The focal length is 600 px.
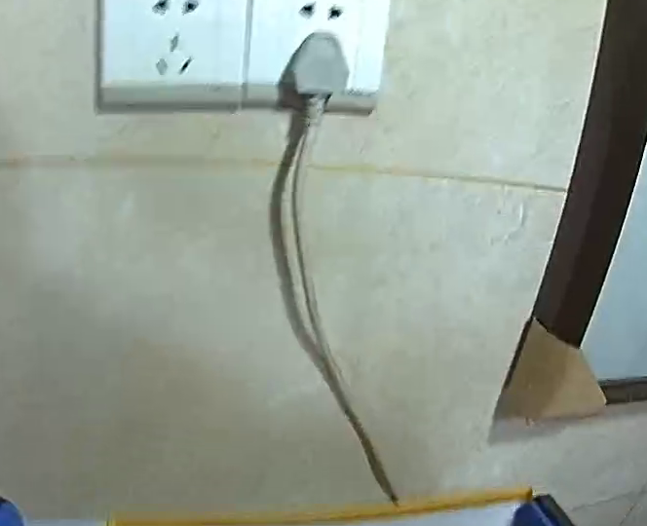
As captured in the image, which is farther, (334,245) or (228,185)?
(334,245)

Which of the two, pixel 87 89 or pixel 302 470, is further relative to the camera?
pixel 302 470

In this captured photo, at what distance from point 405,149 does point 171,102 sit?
0.519ft

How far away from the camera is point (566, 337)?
0.468 metres

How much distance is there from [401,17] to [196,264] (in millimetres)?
215

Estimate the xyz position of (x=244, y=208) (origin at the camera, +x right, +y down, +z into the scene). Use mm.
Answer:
(-52, -36, 394)

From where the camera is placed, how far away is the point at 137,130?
0.352 meters

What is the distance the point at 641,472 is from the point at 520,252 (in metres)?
0.445

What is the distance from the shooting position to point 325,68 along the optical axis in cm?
34.5

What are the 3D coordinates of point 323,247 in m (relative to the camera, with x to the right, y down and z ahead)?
(0.000, -0.011, 0.420)

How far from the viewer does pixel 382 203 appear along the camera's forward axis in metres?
0.417

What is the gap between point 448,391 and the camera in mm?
515

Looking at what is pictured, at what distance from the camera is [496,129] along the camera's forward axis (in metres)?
0.413

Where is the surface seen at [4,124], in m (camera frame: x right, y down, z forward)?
(-0.193, -0.091, 0.326)

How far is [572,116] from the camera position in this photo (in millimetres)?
423

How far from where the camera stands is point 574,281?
450 millimetres

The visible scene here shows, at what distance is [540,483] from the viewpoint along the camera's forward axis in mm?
622

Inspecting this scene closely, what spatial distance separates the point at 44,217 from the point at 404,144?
24.4 centimetres

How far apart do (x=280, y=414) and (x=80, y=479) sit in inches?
7.25

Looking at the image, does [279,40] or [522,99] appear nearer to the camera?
[279,40]

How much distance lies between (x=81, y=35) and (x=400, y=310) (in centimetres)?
30.1

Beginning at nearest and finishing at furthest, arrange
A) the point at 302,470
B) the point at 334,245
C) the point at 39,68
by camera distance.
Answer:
the point at 39,68 → the point at 334,245 → the point at 302,470

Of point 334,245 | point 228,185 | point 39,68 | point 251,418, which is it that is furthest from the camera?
point 251,418
